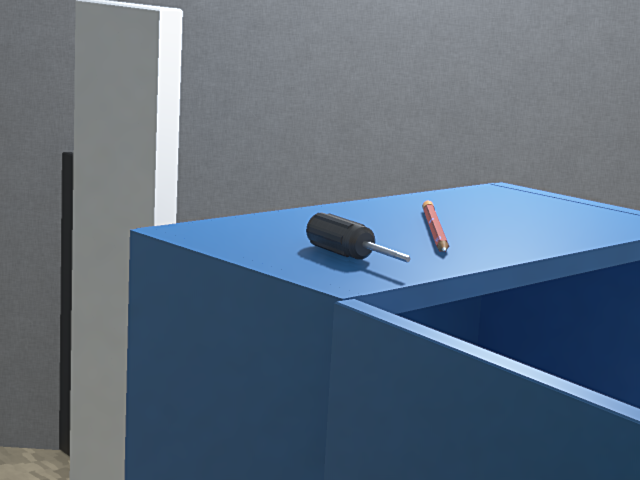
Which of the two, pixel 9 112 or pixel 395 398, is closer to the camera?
pixel 395 398

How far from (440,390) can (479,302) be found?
0.49m

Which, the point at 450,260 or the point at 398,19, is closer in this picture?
the point at 450,260

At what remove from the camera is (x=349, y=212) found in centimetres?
93.2

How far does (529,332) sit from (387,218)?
224 millimetres

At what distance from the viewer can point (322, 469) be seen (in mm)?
720

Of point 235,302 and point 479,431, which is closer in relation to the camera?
point 479,431

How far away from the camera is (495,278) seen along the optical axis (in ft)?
2.58

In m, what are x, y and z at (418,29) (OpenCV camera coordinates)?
(0.275, -0.588, 3.530)

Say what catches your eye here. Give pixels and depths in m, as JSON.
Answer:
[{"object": "screwdriver", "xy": [346, 237], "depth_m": 0.778}]

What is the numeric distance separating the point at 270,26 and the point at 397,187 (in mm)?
582

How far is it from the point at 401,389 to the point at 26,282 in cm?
319.8

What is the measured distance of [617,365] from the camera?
3.327ft

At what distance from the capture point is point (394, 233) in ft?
2.85

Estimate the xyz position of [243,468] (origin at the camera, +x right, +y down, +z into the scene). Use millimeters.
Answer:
(-47, 140, 772)

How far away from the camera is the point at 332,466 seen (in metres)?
0.70

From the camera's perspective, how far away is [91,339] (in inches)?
114.19

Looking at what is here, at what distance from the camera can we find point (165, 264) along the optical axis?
808mm
